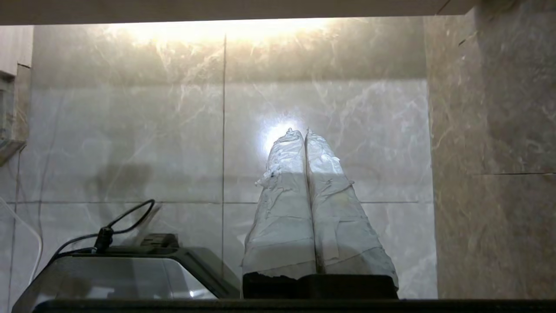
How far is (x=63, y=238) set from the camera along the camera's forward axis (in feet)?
2.518

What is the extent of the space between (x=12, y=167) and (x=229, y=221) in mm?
644

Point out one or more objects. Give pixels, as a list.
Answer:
- black cable (125, 217)

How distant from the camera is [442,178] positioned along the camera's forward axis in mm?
700

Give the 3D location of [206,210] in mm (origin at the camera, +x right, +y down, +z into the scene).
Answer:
(-203, 144, 762)

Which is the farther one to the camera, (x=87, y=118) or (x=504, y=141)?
(x=87, y=118)

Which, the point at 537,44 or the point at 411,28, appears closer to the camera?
the point at 537,44

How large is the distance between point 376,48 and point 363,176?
359mm

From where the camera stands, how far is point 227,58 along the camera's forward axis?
2.604 feet

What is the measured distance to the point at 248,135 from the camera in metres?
0.774

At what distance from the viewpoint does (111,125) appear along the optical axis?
0.789 m

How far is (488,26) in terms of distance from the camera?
1.729ft

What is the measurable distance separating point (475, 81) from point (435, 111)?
0.159 meters

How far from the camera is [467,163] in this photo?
0.604 m

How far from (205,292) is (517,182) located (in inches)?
23.21

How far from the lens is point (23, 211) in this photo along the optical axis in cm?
77.6

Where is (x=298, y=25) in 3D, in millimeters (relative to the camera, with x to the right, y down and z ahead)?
(51, -375, 794)
